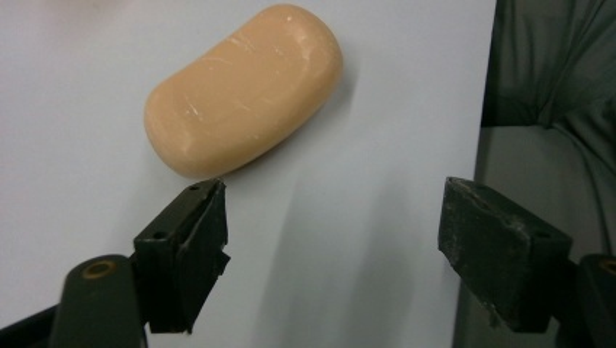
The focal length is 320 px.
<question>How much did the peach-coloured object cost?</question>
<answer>I can't tell its price from the photo.</answer>
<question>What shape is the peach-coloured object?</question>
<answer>A rounded oblong</answer>
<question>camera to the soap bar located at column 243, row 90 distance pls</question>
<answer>roughly 0.138 meters</answer>
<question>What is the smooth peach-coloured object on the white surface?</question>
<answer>A bar of soap</answer>
